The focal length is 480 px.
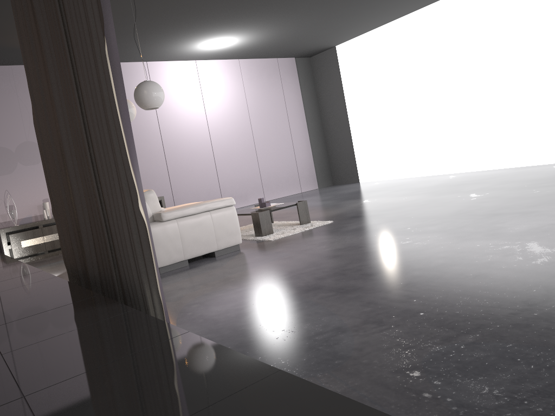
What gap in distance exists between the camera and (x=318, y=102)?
11.1m

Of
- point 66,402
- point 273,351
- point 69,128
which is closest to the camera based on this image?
point 66,402

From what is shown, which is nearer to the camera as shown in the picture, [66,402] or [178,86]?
[66,402]

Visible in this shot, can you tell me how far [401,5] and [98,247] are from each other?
23.0ft

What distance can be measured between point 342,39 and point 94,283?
26.6 feet

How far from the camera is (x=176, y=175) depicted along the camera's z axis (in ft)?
29.3

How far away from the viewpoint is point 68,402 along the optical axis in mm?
1209

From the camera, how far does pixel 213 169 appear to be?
939 centimetres

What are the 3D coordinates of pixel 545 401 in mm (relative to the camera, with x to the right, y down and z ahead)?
(754, 612, 1351)

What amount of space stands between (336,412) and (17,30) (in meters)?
3.67

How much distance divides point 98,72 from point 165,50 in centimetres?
631

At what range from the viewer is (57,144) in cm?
323

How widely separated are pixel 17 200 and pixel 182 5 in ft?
12.9

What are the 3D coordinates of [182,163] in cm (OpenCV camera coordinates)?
(-178, -39, 900)

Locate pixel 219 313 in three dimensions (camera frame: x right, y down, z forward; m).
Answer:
(-0.33, 0.74, 2.75)

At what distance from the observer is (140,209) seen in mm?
2135

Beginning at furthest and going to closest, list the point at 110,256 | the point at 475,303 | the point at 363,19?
the point at 363,19 → the point at 110,256 → the point at 475,303

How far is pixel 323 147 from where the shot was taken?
11.1 m

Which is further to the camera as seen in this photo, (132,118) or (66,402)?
(132,118)

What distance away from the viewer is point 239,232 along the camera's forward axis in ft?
15.5

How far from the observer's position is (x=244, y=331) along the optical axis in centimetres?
239

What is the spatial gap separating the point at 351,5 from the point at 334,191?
11.5 feet

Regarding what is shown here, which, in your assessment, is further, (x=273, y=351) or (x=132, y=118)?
(x=132, y=118)
